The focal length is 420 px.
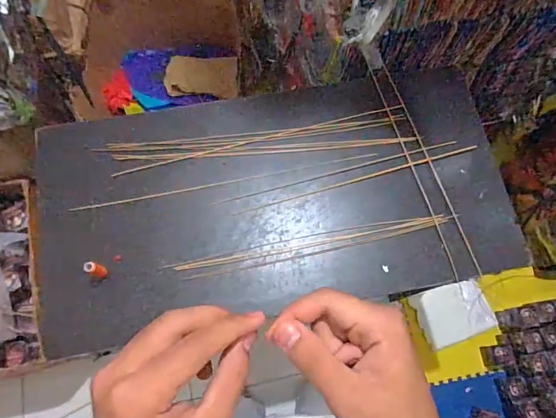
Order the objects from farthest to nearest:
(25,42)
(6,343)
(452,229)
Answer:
(6,343)
(25,42)
(452,229)

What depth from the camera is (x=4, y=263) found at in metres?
0.981

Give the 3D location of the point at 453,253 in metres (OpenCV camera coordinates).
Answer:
(0.294, 0.075, 0.709)

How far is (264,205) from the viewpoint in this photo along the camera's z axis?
0.724 m

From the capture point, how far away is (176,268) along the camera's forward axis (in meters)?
0.690

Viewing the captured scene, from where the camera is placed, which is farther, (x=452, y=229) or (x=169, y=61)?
(x=169, y=61)

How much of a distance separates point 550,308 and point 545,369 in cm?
17.8

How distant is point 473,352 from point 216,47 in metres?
1.392

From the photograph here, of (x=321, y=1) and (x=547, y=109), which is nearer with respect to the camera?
(x=321, y=1)

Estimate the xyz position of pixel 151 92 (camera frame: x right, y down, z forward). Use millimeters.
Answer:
(-414, -382, 1386)

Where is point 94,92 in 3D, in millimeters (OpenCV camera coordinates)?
(-653, -411, 1501)

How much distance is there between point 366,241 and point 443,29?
528 mm

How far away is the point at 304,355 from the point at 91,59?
1.502 m

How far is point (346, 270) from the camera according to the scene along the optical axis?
69.8 cm

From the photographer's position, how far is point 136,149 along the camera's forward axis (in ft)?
2.547

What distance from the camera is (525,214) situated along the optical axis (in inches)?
54.85

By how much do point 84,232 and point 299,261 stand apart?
14.10 inches

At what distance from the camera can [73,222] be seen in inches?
27.58

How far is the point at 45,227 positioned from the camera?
69.7cm

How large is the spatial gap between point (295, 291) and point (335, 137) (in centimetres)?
28.7

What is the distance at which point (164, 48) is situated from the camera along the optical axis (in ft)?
5.125

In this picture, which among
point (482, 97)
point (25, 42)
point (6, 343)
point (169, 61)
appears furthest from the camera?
point (169, 61)

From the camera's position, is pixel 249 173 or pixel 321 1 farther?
pixel 321 1
